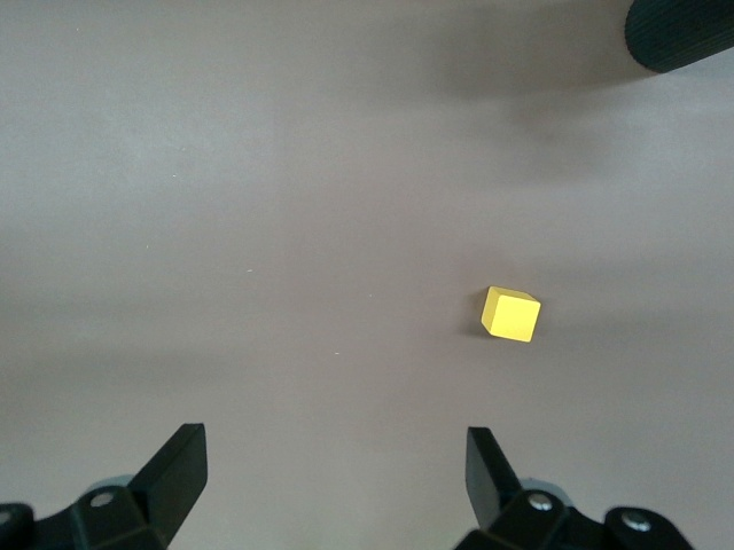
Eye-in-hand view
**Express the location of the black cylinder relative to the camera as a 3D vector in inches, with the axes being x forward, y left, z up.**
(16.5, -11.3, 9.1)

